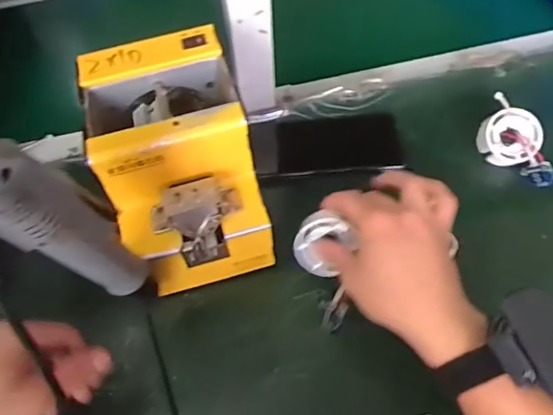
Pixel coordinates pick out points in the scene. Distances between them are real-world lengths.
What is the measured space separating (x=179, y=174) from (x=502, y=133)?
331 millimetres

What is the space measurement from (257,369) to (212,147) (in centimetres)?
19.0

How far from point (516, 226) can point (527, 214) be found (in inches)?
0.70

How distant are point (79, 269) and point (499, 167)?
42.0cm

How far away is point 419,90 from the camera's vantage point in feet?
1.833

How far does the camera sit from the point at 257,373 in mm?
410

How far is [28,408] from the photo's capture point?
0.306 meters

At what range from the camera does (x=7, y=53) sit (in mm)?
742

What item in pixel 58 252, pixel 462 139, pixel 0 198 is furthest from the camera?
pixel 462 139

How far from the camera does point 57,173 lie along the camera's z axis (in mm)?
242

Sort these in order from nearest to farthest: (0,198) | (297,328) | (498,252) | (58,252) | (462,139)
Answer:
(0,198)
(58,252)
(297,328)
(498,252)
(462,139)

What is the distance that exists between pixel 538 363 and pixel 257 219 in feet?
0.720

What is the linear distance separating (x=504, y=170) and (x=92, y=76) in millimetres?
412

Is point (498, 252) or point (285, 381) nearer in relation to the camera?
point (285, 381)

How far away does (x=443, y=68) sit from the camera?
577 mm

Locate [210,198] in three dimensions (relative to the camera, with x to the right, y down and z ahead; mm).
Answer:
(-53, -7, 389)

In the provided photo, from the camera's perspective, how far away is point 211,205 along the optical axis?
15.43 inches

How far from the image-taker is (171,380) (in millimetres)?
413

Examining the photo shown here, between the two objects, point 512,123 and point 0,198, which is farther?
point 512,123

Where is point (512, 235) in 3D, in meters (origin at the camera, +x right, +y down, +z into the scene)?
(0.228, 0.027, 0.481)

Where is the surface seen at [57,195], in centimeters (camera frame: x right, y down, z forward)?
(-11.2, -0.6, 24.5)

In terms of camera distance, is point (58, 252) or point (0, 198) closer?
point (0, 198)

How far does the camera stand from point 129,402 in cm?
39.8
